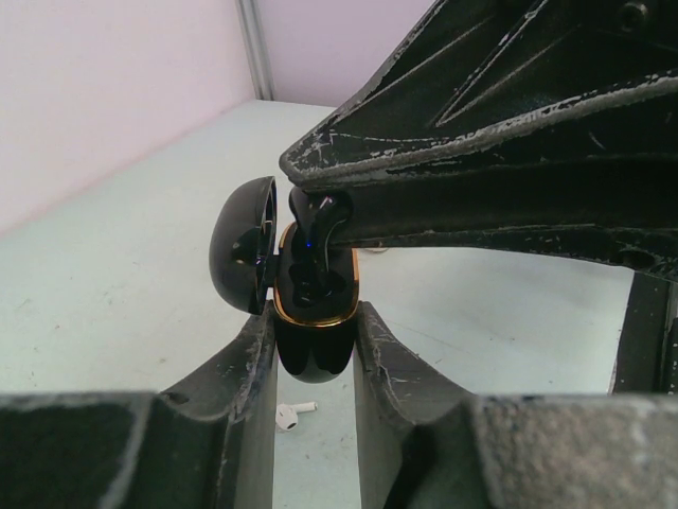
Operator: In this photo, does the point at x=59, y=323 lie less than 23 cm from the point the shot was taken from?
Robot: Nope
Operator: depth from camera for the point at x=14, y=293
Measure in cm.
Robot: Approx. 48.9 cm
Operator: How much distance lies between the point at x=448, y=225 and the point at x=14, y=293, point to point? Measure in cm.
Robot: Approx. 54.1 cm
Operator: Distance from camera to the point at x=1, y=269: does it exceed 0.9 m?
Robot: Nope
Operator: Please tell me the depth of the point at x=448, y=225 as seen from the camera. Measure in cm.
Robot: Approx. 11.1 cm
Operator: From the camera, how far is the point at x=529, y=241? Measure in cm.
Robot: Approx. 11.0 cm
